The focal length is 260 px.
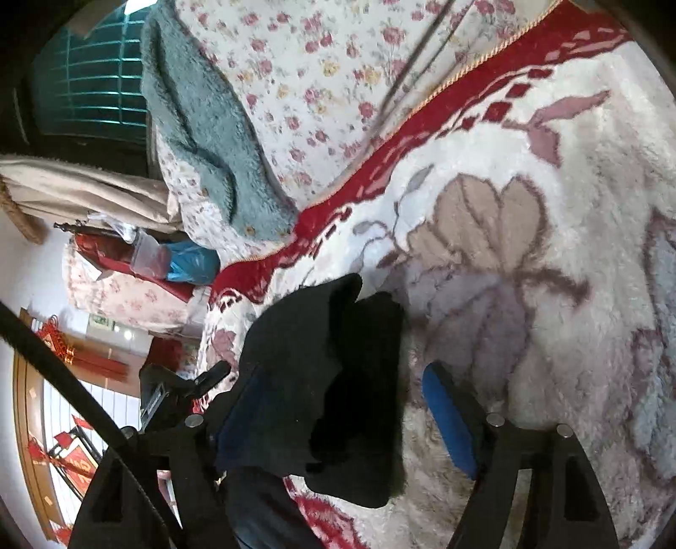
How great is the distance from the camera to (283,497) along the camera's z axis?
208 millimetres

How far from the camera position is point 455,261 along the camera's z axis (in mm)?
127

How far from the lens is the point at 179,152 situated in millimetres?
448

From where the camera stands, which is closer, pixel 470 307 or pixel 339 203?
pixel 470 307

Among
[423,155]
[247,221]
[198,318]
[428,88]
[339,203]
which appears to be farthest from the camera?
[198,318]

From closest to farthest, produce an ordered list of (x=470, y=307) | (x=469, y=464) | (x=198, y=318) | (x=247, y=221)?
(x=469, y=464) → (x=470, y=307) → (x=247, y=221) → (x=198, y=318)

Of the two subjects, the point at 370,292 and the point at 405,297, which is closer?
the point at 405,297

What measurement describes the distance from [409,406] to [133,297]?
1.792 meters

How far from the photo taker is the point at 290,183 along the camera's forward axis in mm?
450

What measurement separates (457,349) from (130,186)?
1291 mm

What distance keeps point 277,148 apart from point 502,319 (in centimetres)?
45.1

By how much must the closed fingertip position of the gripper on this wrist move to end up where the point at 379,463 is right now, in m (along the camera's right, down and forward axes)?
(0.021, 0.053, -0.008)

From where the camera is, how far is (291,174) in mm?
430

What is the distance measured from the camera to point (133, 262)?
0.844 metres

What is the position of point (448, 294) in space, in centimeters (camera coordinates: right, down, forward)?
(5.6, -0.2, 12.6)

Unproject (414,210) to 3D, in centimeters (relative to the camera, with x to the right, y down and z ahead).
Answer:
(5.2, -6.2, 17.1)

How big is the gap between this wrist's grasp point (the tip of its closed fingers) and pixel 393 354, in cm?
3.4

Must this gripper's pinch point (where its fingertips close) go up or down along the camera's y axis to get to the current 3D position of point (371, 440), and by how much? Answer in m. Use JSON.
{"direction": "down", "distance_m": 0.042}

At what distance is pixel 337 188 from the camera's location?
1.365 ft

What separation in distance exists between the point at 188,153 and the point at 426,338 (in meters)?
0.609

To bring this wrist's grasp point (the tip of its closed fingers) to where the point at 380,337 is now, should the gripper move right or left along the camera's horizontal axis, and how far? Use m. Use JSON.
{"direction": "right", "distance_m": 0.022}

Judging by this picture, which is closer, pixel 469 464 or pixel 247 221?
pixel 469 464

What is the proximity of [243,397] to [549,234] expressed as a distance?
0.142 metres

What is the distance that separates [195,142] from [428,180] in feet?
1.844

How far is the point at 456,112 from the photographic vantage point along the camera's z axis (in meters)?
0.168

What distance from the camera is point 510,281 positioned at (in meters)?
0.095

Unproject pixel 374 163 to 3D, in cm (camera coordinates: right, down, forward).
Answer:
(4.4, -17.1, 29.4)
